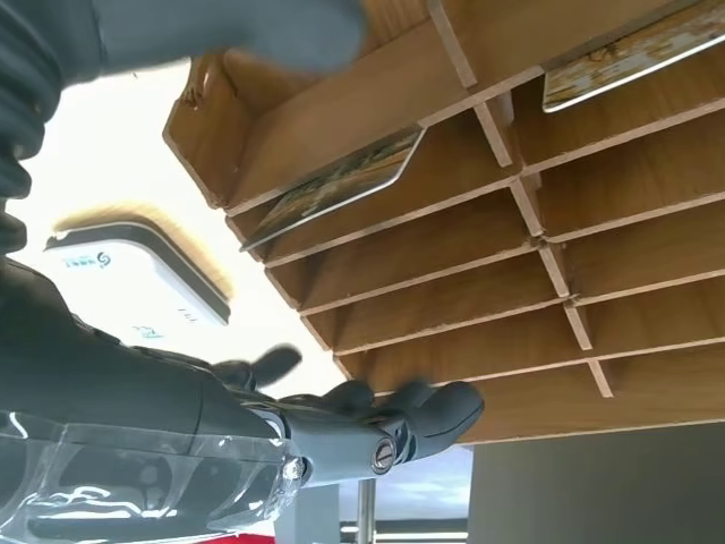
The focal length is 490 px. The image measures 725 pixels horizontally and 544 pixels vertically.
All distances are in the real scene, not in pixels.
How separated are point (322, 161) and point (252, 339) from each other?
341 mm

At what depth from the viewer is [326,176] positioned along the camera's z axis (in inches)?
6.04

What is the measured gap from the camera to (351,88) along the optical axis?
17.8cm

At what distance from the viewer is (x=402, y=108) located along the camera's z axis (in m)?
0.150

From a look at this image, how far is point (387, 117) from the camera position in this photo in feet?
0.499

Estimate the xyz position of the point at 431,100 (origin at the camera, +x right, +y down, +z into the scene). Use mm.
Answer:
(20, -50, 143)

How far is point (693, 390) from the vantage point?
0.172 meters

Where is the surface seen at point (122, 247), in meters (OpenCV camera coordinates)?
(-0.155, -0.016, 0.313)

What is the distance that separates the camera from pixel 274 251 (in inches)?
7.55

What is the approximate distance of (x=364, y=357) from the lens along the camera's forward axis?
228mm

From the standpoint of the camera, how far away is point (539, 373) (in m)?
0.205

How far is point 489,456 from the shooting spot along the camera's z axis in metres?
0.288

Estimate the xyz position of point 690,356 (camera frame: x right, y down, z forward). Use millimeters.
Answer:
(121, 31, 179)
